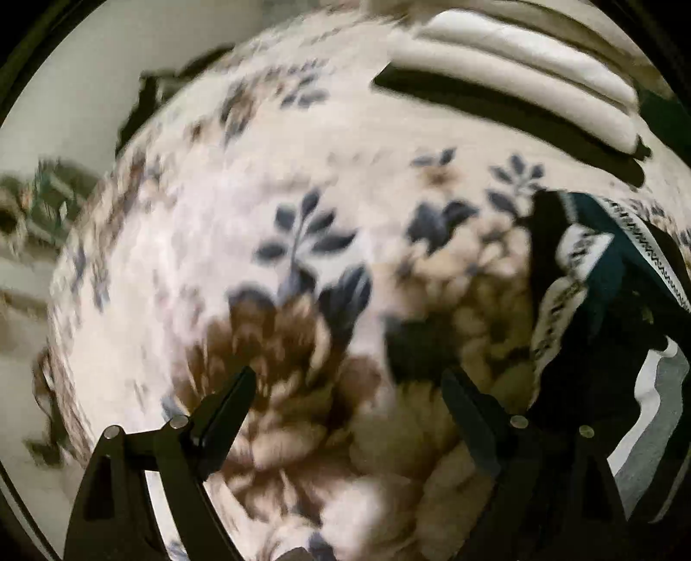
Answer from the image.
(1) Find the distance between the spot at pixel (174, 315) and the camera. Measure in millimetres. Return JSON.
Solution: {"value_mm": 188}
(2) Please compare the spot at pixel (286, 237) and the spot at pixel (345, 66) and say which is nearer to the camera. Return JSON.
Solution: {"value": "spot at pixel (286, 237)"}
(3) I need to know which is nearer the camera, the spot at pixel (289, 300) or the spot at pixel (298, 96). Return JSON.
Solution: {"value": "spot at pixel (289, 300)"}
